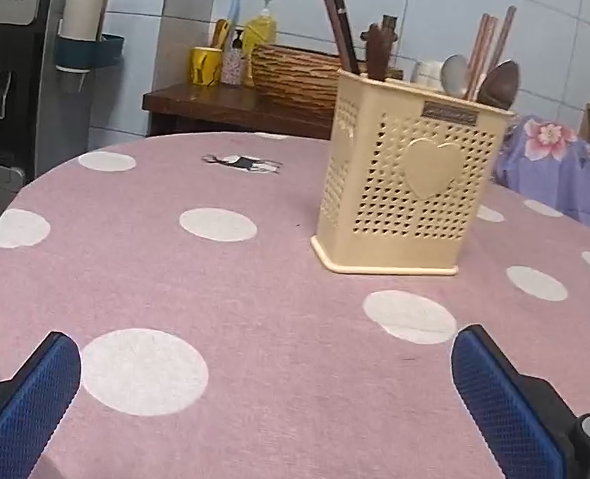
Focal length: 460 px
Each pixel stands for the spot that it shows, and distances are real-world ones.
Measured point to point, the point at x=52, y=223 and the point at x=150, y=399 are 212 mm apart.
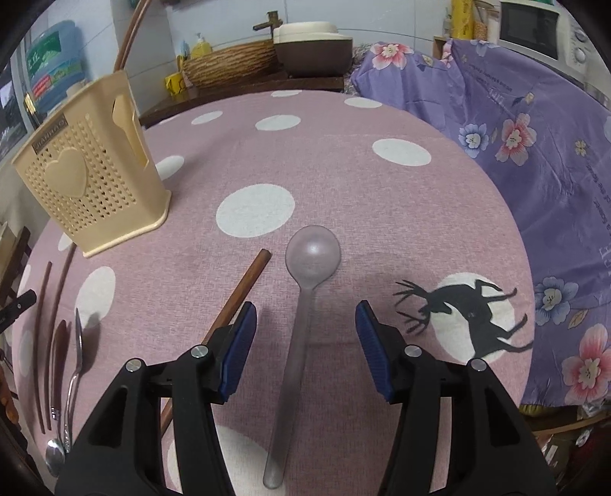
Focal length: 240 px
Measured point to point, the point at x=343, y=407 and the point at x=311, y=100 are 469 mm apart.
